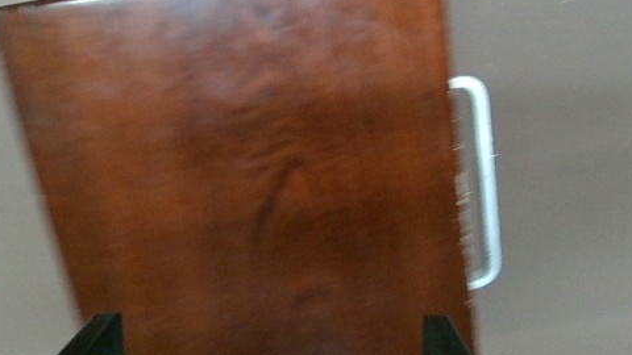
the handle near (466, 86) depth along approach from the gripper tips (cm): 35
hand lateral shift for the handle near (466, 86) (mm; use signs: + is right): +170
